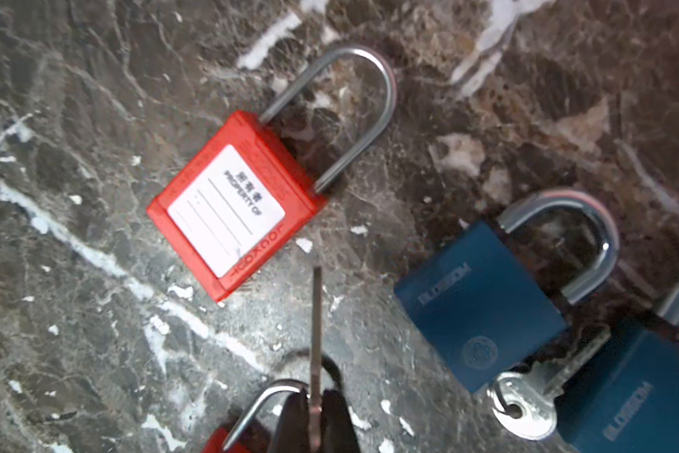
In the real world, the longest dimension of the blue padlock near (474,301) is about 6.1 centimetres.
